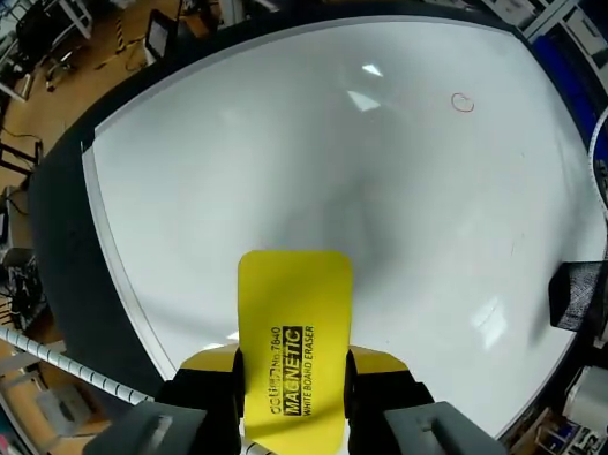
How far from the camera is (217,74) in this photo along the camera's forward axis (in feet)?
0.61

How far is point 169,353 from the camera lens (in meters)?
0.15

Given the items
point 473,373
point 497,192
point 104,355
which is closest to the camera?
point 104,355

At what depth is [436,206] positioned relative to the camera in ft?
0.60

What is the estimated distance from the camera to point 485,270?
179mm

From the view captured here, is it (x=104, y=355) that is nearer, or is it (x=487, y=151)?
(x=104, y=355)

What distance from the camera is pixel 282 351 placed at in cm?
8.5

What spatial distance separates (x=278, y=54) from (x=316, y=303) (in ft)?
0.74

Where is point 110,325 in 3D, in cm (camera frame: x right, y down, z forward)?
(-17.0, 8.3, 15.0)

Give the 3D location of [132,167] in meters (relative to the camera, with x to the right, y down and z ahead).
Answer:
(-0.148, -0.055, 0.169)

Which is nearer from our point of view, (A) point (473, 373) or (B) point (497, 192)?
(A) point (473, 373)

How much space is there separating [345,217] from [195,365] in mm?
138

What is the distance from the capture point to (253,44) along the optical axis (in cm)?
19.4

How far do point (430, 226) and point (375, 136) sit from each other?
8.6cm

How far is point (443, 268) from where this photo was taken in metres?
0.18

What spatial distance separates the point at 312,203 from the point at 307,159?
0.03 meters

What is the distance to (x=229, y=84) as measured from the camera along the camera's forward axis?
0.605 ft

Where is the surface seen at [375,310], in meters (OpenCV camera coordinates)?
(0.054, 0.061, 0.168)

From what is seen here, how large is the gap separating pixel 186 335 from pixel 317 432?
124 mm

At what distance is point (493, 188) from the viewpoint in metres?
0.19

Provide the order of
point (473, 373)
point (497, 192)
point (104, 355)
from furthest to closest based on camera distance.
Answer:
point (497, 192) > point (473, 373) > point (104, 355)

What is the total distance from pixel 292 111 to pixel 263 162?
52 millimetres
